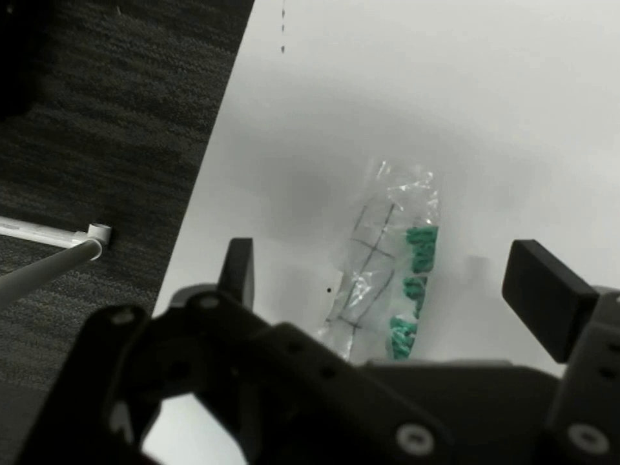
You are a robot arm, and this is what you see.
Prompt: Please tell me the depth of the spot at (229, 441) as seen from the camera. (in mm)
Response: The camera is 176 millimeters from the spot at (229, 441).

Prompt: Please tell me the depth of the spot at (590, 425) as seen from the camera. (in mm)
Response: The camera is 71 millimeters from the spot at (590, 425).

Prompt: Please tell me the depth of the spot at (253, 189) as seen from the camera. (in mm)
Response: The camera is 175 millimeters from the spot at (253, 189).

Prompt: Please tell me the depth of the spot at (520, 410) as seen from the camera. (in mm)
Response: The camera is 85 millimeters from the spot at (520, 410).

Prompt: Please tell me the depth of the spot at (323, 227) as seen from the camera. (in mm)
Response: The camera is 179 millimeters from the spot at (323, 227).

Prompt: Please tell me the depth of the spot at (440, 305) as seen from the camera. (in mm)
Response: The camera is 188 millimeters from the spot at (440, 305).

